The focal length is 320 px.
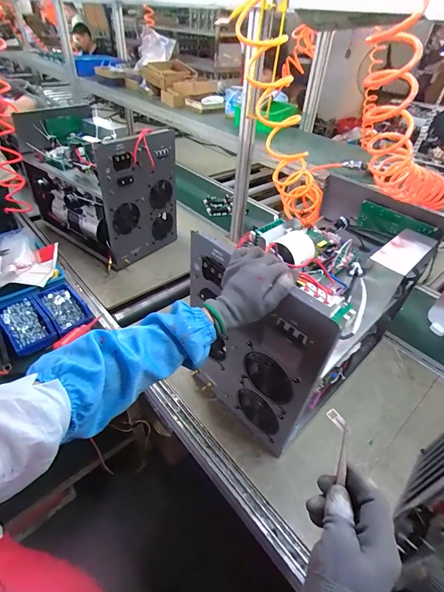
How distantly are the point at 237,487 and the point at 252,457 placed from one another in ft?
0.241

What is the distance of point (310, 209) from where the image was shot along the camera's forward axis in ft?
3.045

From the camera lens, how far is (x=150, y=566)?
1259 mm

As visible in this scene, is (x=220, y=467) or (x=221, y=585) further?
(x=221, y=585)

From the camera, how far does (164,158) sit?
44.66 inches

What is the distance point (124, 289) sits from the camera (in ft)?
3.727

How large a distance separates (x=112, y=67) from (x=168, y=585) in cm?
258.5

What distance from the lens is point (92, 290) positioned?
1.150 m

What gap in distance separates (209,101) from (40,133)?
0.777 m

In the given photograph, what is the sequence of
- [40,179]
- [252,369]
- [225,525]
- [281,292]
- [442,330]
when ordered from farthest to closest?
[225,525] > [40,179] > [442,330] > [252,369] > [281,292]

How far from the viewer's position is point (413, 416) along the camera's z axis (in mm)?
818

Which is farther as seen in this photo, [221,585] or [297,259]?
[221,585]

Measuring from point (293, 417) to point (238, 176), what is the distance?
3.196 ft

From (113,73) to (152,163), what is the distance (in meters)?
1.267

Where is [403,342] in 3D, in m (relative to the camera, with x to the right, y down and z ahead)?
(0.595, 0.152, 1.038)

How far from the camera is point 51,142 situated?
1223mm

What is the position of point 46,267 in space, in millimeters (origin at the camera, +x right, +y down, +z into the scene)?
(-583, -96, 1052)

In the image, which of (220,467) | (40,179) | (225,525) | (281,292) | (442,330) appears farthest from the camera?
(225,525)

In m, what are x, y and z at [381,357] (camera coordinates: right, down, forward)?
(0.477, 0.183, 0.947)

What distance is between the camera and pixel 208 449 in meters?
0.730

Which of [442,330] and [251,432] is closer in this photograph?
[251,432]

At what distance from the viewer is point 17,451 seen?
0.267 meters

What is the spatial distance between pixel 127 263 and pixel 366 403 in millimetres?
926
